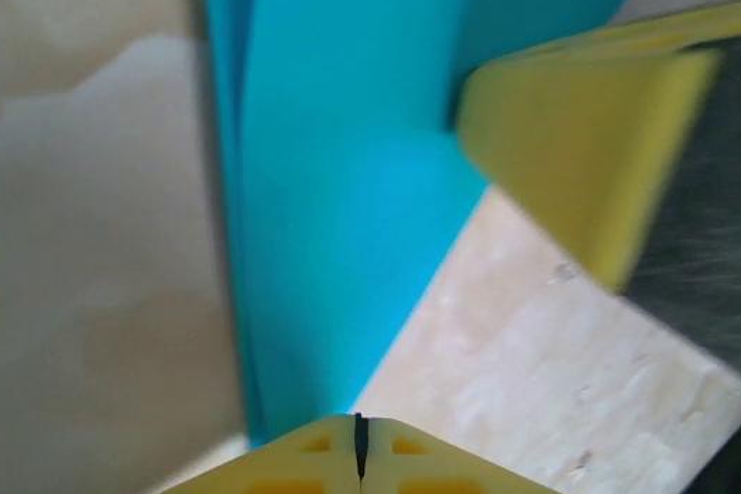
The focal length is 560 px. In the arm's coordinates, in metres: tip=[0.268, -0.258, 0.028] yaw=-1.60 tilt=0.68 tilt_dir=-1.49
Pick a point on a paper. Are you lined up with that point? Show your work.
Paper: pixel (339, 184)
Going straight down, the gripper lands at: (312, 402)
Offset right in the picture ≈ 0.006 m
Offset up in the picture ≈ 0.041 m
Picture right, in the arm's axes = (cos(yaw), sin(yaw)) = (cos(-1.60), sin(-1.60)) = (-0.029, -1.000)
Picture up, in the arm's axes = (-sin(yaw), cos(yaw)) = (1.000, -0.029)
Move = offset right * picture right + offset up * picture up = 0.006 * (-0.029, -1.000) + 0.041 * (1.000, -0.029) = (0.041, -0.007) m
Target = tip + move = (0.268, -0.258) + (0.041, -0.007) = (0.309, -0.265) m
Distance to move = sqrt(0.041^2 + (-0.007)^2) = 0.042 m
Lined up (within 0.02 m)? 0.042 >= 0.02, so no
